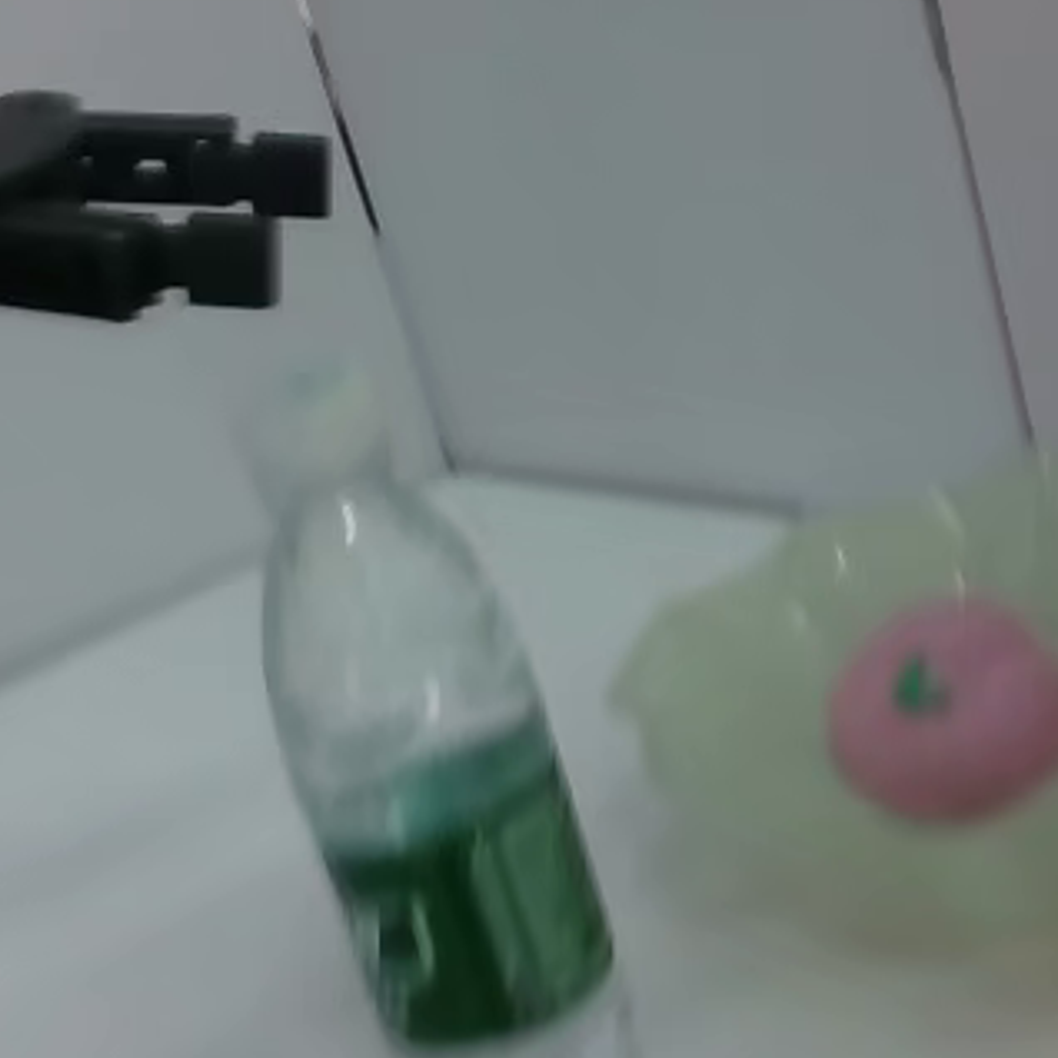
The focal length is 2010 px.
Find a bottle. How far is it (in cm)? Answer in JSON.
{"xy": [407, 706], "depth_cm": 43.0}
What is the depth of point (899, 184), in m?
0.69
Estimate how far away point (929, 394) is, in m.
0.72
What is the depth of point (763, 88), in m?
0.72
